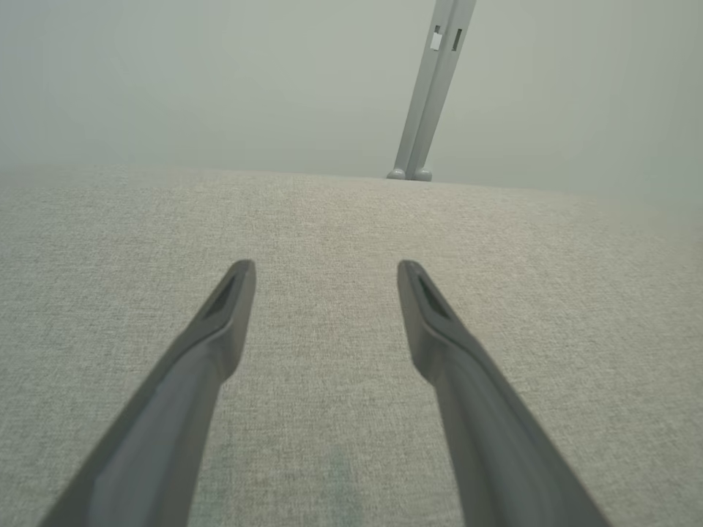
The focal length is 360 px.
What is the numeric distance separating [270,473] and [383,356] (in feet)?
0.26

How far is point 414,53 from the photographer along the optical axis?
61.0 cm

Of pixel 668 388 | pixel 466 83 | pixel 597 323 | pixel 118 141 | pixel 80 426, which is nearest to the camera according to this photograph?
pixel 80 426

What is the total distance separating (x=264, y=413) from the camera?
0.524 ft

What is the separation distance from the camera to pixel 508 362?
0.682 ft

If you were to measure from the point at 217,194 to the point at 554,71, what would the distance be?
710 millimetres

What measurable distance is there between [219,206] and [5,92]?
0.53 metres

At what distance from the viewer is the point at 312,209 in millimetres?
305

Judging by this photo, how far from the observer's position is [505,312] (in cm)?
24.0

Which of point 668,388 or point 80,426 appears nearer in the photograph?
point 80,426

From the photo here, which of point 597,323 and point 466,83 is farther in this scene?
point 466,83

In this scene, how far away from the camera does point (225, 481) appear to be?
0.14 metres

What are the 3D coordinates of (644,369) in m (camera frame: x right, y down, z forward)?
(0.172, 0.063, 0.224)

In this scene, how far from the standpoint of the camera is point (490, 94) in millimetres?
699

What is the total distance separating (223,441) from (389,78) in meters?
0.64

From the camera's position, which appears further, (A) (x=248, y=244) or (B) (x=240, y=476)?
(A) (x=248, y=244)

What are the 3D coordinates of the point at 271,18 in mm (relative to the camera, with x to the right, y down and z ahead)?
(-122, -378, 523)

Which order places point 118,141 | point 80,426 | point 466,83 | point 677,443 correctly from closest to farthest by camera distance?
point 80,426 < point 677,443 < point 118,141 < point 466,83

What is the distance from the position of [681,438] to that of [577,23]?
0.73m

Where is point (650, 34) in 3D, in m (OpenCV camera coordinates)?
(0.573, -0.438, 0.692)

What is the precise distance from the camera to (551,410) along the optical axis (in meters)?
0.19

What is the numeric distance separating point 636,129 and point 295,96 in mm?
766

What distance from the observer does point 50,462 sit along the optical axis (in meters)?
0.13
